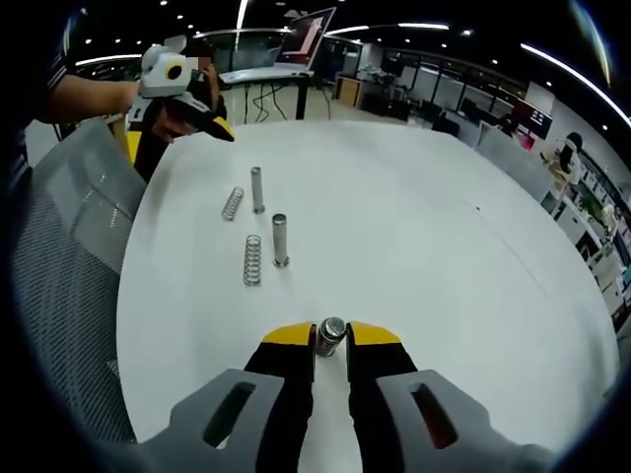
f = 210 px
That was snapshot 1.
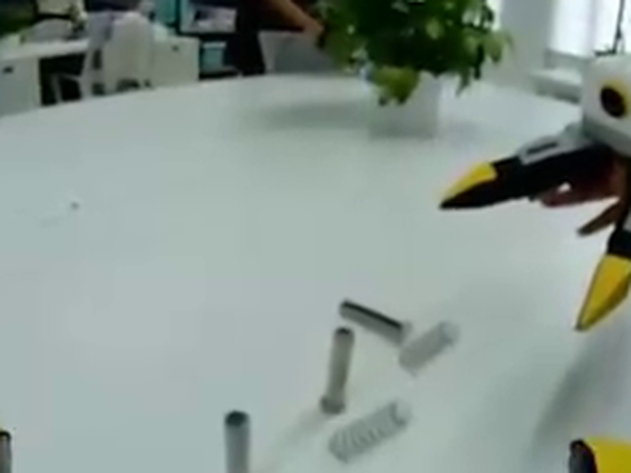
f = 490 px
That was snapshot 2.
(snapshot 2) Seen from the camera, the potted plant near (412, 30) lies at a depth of 83.5 cm.
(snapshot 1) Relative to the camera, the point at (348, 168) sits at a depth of 36.7 cm.
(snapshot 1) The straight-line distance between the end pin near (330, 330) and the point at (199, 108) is 32.4 cm.
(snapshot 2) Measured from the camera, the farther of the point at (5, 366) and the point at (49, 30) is the point at (49, 30).
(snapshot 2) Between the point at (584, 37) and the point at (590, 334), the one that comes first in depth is the point at (590, 334).
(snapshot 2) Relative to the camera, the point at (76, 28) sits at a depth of 287.4 cm.
